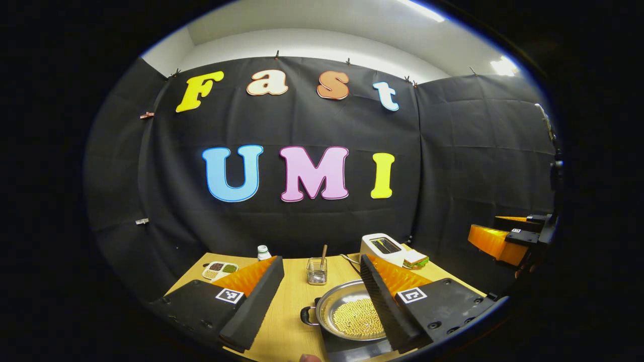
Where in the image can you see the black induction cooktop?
(352, 350)

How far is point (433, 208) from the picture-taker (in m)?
0.86

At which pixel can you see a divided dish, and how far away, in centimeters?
[220,270], 53.2 centimeters

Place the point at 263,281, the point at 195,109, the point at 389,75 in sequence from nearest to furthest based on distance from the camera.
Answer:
1. the point at 263,281
2. the point at 195,109
3. the point at 389,75

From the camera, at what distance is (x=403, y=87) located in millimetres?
888

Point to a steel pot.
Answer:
(352, 311)

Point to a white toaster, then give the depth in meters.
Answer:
[382,246], 0.543 meters

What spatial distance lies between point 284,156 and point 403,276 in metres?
0.79

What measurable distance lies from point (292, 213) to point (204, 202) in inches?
19.83

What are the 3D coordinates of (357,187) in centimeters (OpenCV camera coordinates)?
(20.6, 2.1, 88.1)

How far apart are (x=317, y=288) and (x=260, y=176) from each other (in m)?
0.65

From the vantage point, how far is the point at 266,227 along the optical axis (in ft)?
2.65

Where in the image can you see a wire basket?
(317, 271)

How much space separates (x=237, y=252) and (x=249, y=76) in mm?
1208

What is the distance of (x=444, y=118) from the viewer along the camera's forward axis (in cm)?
75.0

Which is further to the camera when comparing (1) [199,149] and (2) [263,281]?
(1) [199,149]

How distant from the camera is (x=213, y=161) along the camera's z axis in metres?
0.72

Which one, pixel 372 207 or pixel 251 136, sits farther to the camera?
pixel 372 207

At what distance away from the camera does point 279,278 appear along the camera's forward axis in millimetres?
120

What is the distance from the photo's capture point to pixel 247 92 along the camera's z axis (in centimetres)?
72.4

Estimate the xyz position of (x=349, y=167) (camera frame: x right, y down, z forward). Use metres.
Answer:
(0.157, -0.107, 0.863)

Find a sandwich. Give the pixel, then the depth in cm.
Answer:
[415, 259], 52.1 cm

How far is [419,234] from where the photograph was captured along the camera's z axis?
918mm
